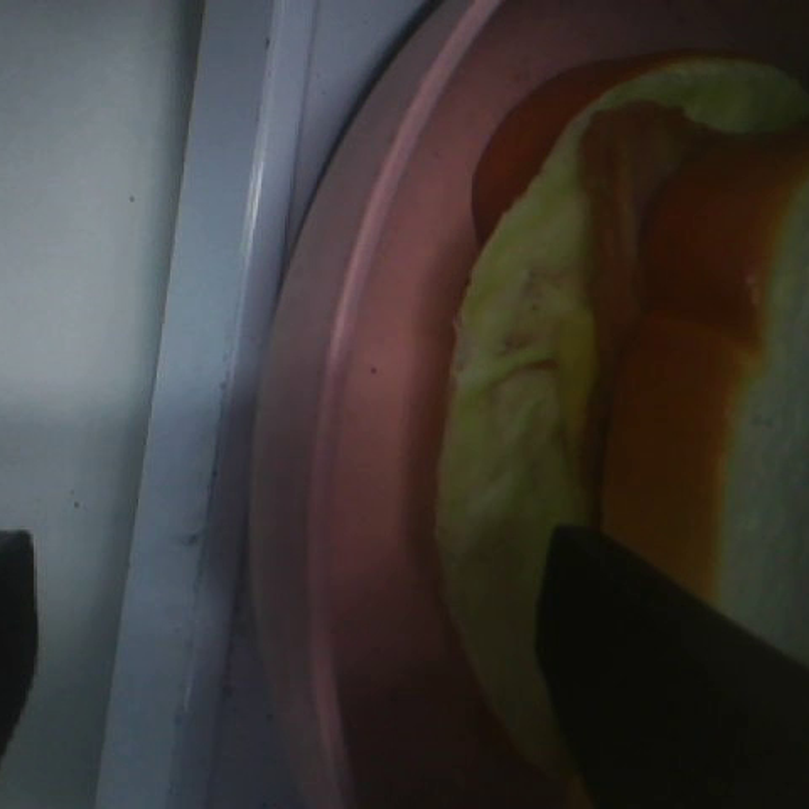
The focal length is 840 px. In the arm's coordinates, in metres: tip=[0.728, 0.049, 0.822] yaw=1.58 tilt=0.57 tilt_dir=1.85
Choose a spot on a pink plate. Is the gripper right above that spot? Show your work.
Pink plate: at (363, 489)
Going straight down, the gripper lands at: (210, 530)
Error right in the picture ≈ 0.022 m
Error up in the picture ≈ 0.007 m
Picture right, in the arm's axes = (cos(yaw), sin(yaw)) = (cos(1.58), sin(1.58)) = (-0.009, 1.000)
Picture up, in the arm's axes = (-sin(yaw), cos(yaw)) = (-1.000, -0.009)
Move = error right × picture right + error up × picture up = 0.022 × (-0.009, 1.000) + 0.007 × (-1.000, -0.009) = (-0.007, 0.022) m
New position = tip + move = (0.728, 0.049) + (-0.007, 0.022) = (0.721, 0.071) m
Distance to move = √((-0.007)² + 0.022²) = 0.023 m
Lined up (within 0.02 m)? 0.023 ≥ 0.02, so no
